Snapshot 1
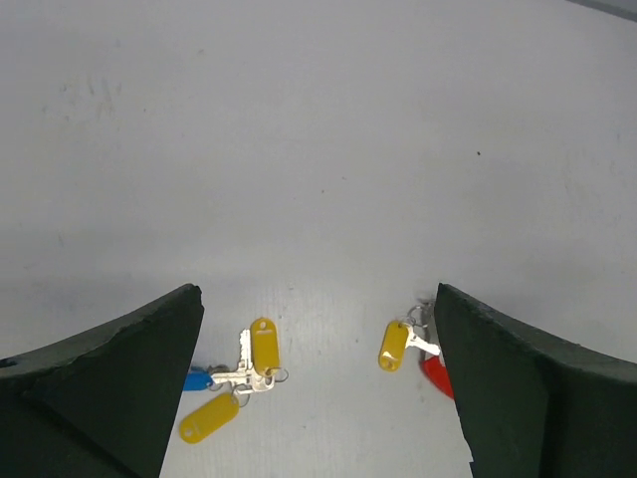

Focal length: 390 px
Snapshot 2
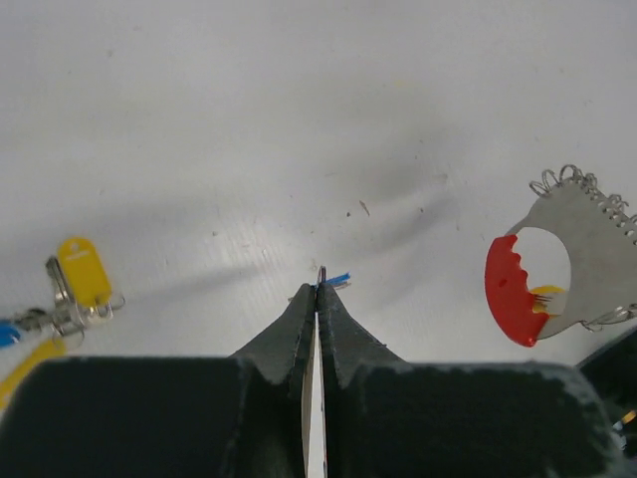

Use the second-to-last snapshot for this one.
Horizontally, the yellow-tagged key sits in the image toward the left.
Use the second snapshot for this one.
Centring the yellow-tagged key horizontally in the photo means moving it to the right.
